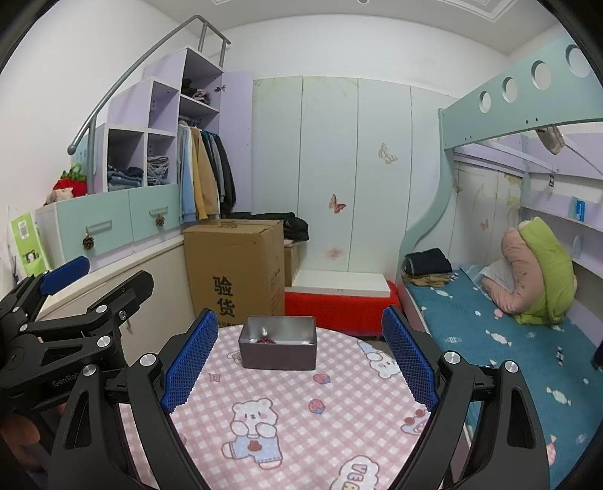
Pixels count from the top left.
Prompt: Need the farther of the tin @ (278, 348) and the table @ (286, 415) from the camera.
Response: That's the tin.

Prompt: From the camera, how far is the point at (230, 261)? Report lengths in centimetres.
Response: Somewhere near 105.0 cm.

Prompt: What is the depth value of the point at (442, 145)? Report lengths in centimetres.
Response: I'd say 131.3 cm.

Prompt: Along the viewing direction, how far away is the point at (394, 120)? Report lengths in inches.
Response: Looks like 53.6 in.

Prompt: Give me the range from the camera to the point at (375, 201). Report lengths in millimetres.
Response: I'd estimate 1562 mm.

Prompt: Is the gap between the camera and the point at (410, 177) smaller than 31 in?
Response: No.

